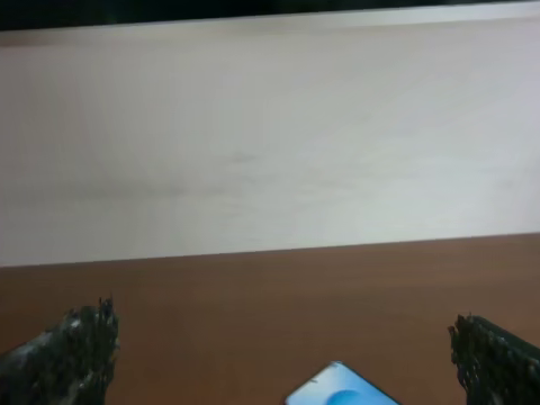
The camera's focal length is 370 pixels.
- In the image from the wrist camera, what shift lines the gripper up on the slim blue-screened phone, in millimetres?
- 44 mm right; 237 mm down
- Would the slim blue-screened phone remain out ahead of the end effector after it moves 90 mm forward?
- yes
